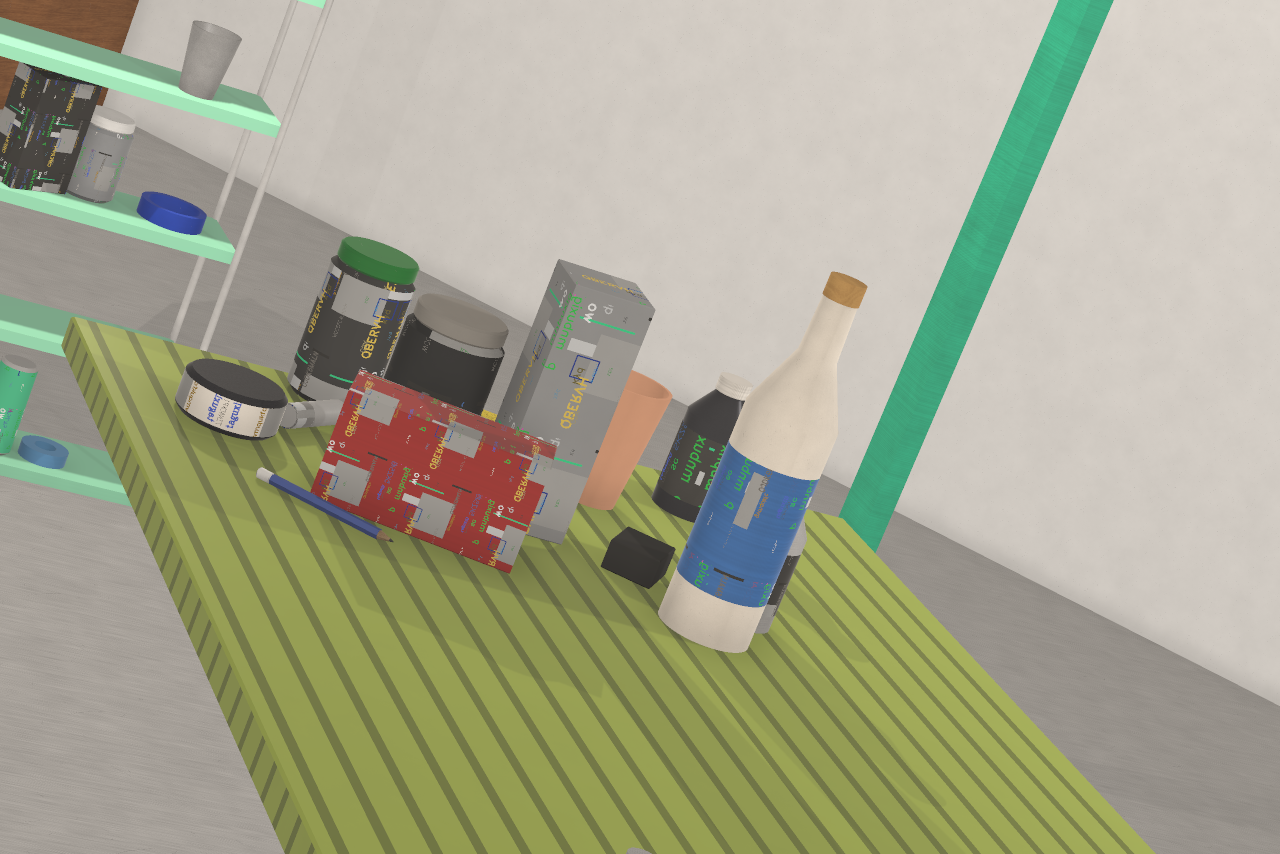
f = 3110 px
1. How far away does the block at column 638, row 557 sit from the point where this was shot? Report lengths in cm. Number only.
247
2. camera to the pencil at column 321, row 504 distance pls
Report lengths in cm. Number only.
235
3. Estimate depth: the spot at column 336, row 271. Report lengths in cm. Number only.
257
